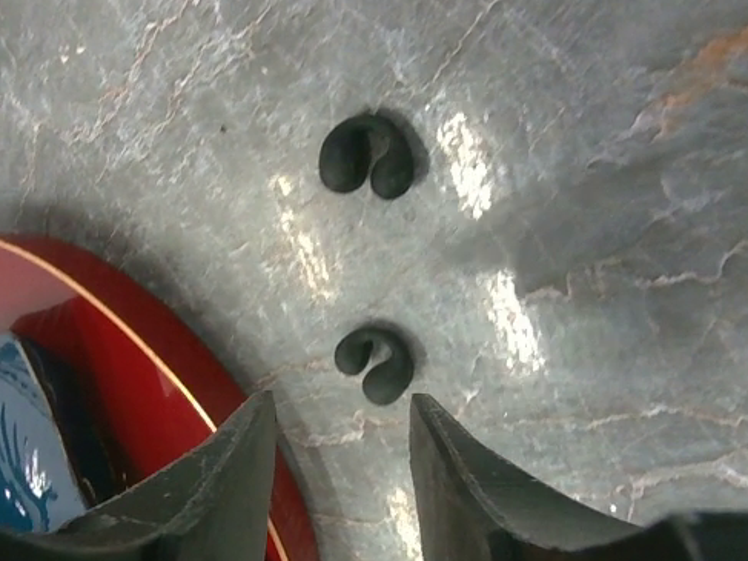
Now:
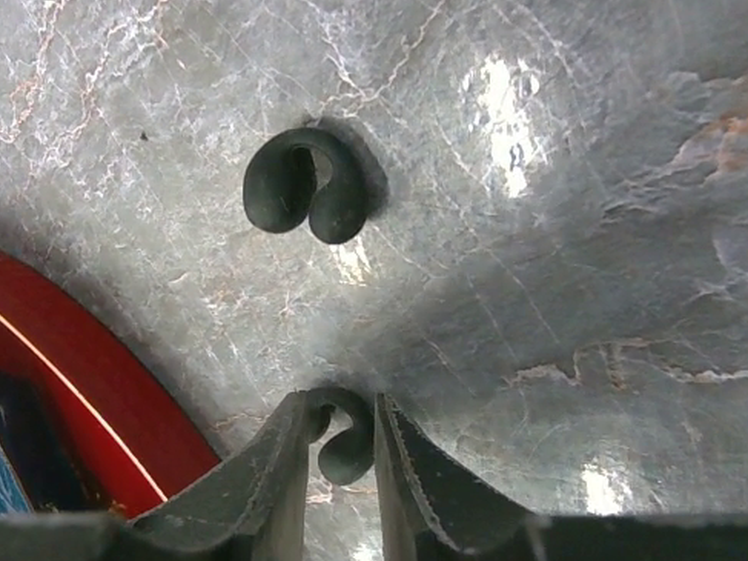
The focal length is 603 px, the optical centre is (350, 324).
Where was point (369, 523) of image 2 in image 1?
[395, 452]
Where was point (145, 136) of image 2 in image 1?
[224, 128]
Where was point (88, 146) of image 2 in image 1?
[168, 140]
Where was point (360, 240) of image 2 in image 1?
[404, 200]
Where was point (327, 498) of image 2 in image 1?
[359, 435]
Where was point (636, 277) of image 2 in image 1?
[610, 211]
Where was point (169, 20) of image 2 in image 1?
[258, 37]
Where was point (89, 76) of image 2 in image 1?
[179, 82]
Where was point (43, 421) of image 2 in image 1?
[81, 400]
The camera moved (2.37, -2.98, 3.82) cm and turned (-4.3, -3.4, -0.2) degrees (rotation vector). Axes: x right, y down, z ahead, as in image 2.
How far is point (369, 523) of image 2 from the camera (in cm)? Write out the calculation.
Same point in image 1: (395, 452)
Lens distortion: small
Without the rotation = (395, 452) rotated by (4.3, 3.4, 0.2) degrees = (430, 406)
Disparity in y = 406 − 523 = -117 px
Pixels from centre = 406 − 324 = 82 px
Depth = (focal length × move down − pixels from centre × move ahead) ÷ disparity = (603 × (-2.98) − 82 × 3.82) ÷ (-117) = (-1796.94 − 313.24) ÷ (-117) = -2110.18 ÷ (-117) = 18.0 cm
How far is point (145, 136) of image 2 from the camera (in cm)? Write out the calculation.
Same point in image 1: (224, 128)
Lens distortion: small
Without the rotation = (224, 128) rotated by (4.3, 3.4, 0.2) degrees = (259, 79)
Disparity in x = 259 − 145 = 114 px
Pixels from centre = 259 − 350 = -91 px
Depth = (focal length × move right − pixels from centre × move ahead) ÷ disparity = (603 × 2.37 − (-91) × 3.82) ÷ 114 = (1429.11 − (-347.62)) ÷ 114 = 1776.73 ÷ 114 = 15.6 cm
